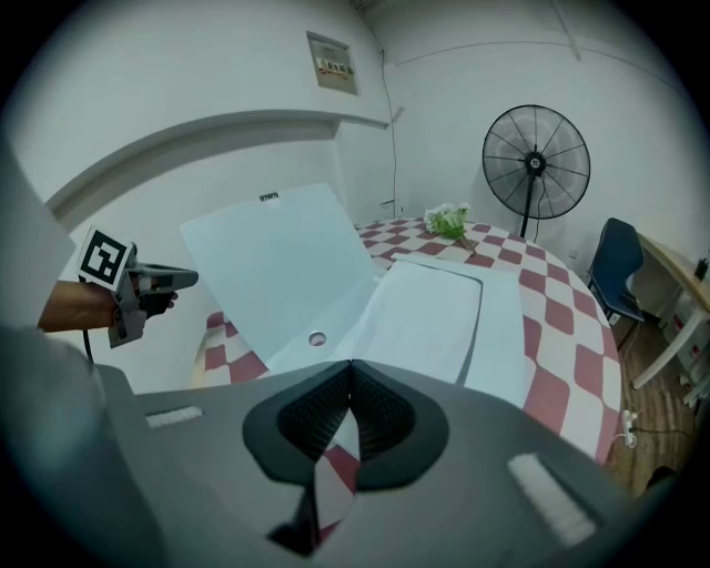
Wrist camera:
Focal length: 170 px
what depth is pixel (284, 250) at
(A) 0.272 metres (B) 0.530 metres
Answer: A
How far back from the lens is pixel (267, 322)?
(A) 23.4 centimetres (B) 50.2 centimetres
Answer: A
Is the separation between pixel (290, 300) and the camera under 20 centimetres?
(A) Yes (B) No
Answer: B
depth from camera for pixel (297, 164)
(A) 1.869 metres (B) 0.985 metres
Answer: B
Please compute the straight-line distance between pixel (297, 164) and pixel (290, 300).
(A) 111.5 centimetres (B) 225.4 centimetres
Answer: A
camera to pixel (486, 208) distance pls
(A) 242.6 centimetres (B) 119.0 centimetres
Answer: B
